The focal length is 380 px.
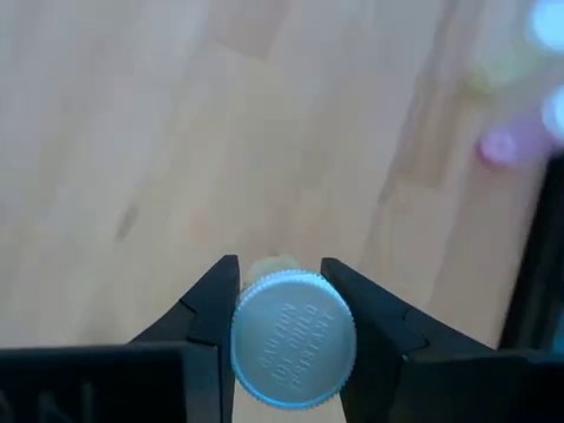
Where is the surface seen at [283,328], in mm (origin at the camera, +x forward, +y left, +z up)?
(76, 0, -23)

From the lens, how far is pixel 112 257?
0.710 feet

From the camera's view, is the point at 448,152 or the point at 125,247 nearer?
the point at 125,247

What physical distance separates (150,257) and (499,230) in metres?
0.215

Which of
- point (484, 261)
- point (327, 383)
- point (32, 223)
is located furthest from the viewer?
point (484, 261)

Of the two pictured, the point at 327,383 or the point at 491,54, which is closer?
the point at 327,383

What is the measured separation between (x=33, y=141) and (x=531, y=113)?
0.284m

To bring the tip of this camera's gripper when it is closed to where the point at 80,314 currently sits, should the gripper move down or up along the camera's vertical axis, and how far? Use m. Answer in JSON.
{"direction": "down", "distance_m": 0.040}

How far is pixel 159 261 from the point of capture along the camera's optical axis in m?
0.220

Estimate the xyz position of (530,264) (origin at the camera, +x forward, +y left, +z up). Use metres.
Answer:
(0.248, -0.154, -0.033)

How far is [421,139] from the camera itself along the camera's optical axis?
0.816ft

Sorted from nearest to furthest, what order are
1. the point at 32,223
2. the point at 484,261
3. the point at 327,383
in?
the point at 327,383 < the point at 32,223 < the point at 484,261

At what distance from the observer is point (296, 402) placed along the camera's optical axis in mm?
76

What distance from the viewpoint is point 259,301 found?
0.077m

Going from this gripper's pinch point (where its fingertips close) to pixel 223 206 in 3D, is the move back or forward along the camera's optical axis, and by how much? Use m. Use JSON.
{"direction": "forward", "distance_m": 0.118}

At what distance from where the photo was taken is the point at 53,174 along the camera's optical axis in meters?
0.218

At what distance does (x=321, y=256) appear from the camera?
0.760 feet

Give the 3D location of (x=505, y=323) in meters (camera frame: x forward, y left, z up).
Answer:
(0.244, -0.137, -0.069)

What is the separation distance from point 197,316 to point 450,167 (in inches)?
8.71

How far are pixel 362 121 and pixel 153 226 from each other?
0.476 feet

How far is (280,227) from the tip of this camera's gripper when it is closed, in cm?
12.1

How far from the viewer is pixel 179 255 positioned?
0.726ft

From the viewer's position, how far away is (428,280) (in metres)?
0.238

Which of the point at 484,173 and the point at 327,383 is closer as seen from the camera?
the point at 327,383

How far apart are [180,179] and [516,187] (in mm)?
211

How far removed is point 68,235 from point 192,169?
83mm

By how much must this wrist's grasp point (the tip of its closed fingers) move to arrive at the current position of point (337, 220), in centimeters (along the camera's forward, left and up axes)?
(12.6, -3.3, 1.5)
